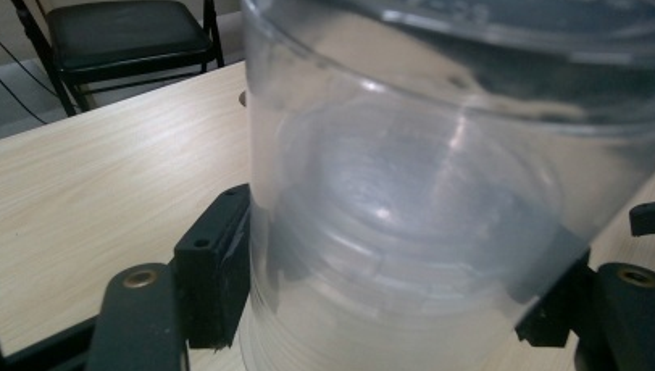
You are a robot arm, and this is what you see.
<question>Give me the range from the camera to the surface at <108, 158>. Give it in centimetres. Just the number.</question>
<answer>30.8</answer>
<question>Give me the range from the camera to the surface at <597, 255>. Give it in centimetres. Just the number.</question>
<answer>28.2</answer>
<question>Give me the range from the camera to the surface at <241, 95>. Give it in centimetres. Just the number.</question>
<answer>39.6</answer>
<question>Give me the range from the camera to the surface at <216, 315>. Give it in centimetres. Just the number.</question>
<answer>7.2</answer>
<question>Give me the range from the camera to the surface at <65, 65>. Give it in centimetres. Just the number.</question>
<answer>82.8</answer>
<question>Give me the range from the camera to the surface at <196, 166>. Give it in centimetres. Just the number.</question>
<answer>31.2</answer>
